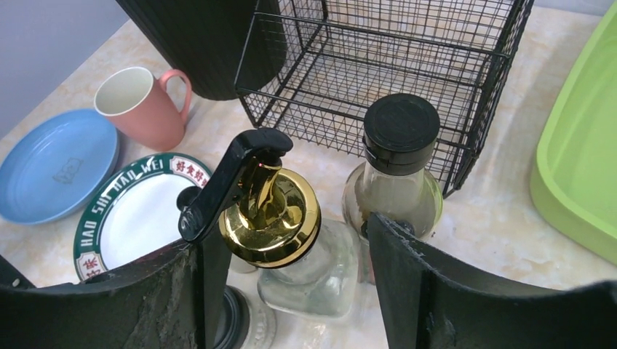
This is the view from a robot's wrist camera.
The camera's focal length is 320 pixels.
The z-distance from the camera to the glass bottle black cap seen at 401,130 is thirteen centimetres.
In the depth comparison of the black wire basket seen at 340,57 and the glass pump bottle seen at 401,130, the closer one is the glass pump bottle.
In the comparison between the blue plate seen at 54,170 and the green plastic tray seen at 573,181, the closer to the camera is the green plastic tray.
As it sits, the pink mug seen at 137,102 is ten centimetres tall.
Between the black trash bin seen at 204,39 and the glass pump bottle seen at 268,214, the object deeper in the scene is the black trash bin.
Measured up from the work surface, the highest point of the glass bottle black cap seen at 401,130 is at twenty-five centimetres.
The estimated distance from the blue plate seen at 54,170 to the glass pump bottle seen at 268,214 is fifty-five centimetres.
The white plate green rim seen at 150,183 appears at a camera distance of forty-four centimetres.
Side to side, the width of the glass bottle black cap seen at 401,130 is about three centimetres.
